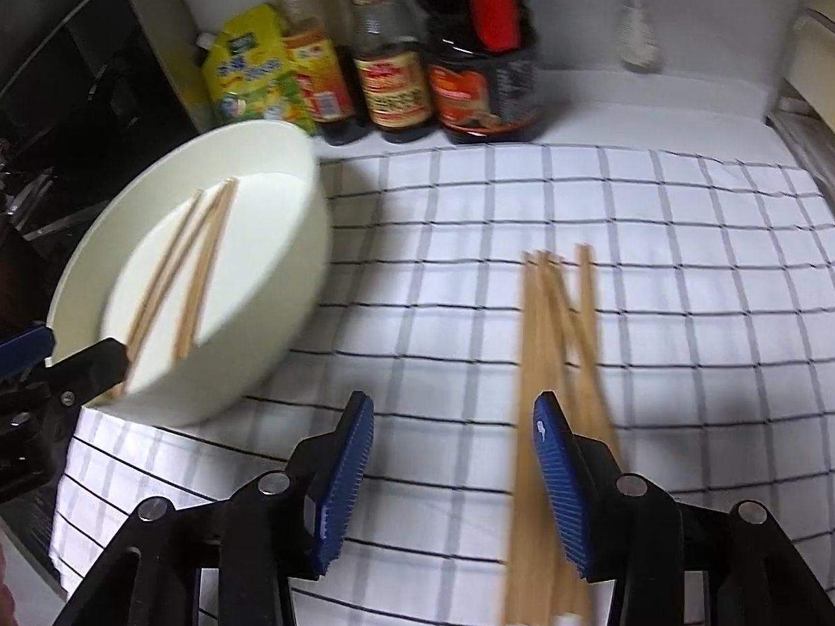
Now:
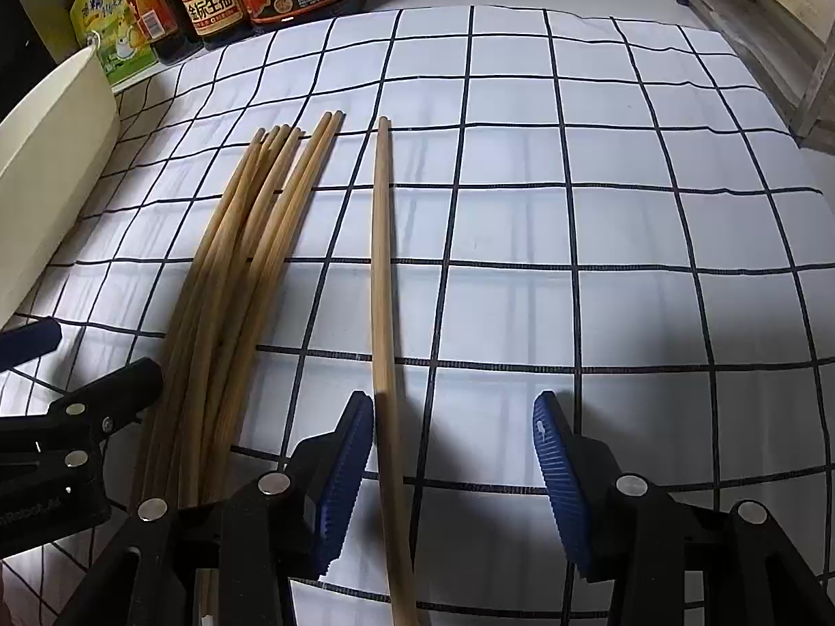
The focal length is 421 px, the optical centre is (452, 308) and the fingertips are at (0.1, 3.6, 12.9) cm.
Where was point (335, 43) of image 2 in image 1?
[556, 174]
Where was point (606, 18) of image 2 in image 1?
[736, 163]
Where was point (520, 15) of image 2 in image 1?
[686, 163]
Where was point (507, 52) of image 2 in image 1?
[686, 200]
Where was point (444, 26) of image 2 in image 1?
[639, 171]
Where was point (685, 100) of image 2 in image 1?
[795, 241]
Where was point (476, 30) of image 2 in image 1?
[665, 178]
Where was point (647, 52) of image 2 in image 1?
[769, 199]
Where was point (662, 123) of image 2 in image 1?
[784, 262]
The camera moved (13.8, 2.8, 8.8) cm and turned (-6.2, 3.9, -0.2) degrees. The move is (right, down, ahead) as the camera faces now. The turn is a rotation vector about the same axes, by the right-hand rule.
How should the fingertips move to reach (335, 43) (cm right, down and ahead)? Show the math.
Match in image 1: (556, 174)
Lens distortion: too large to triangulate
Depth ≈ 22.3 cm
Right of the camera ≈ -7.5 cm
Down from the camera ≈ -17.0 cm
From the fingertips = (right, down, depth) − fingertips = (-7.5, -17.0, 22.3) − (0.1, 3.6, 12.9) = (-7.6, -20.6, 9.4) cm
Would the fingertips close on that exact spot? no
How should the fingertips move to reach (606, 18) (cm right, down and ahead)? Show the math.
Match in image 1: (736, 163)
Lens distortion: too large to triangulate
Depth ≈ 21.6 cm
Right of the camera ≈ 10.2 cm
Down from the camera ≈ -19.3 cm
From the fingertips = (right, down, depth) − fingertips = (10.2, -19.3, 21.6) − (0.1, 3.6, 12.9) = (10.1, -22.9, 8.7) cm
Would the fingertips close on that exact spot? no
